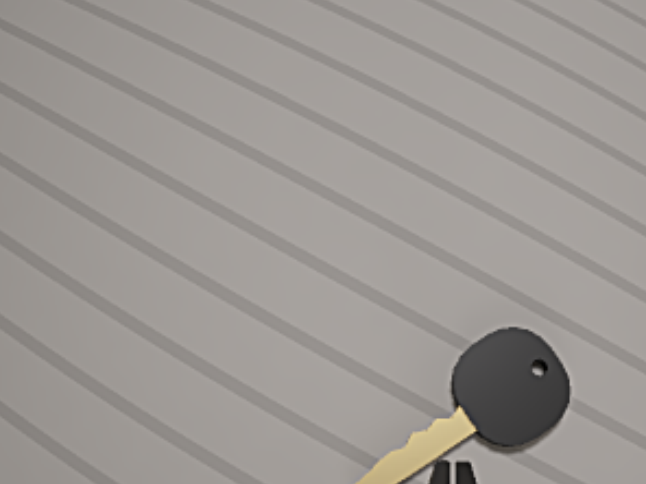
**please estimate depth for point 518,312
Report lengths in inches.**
~6.6 inches

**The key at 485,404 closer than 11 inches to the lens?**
yes

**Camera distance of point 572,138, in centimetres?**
~18.6 centimetres

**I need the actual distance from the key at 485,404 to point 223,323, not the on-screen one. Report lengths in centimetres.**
~6.4 centimetres

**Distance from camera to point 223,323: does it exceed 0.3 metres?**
no

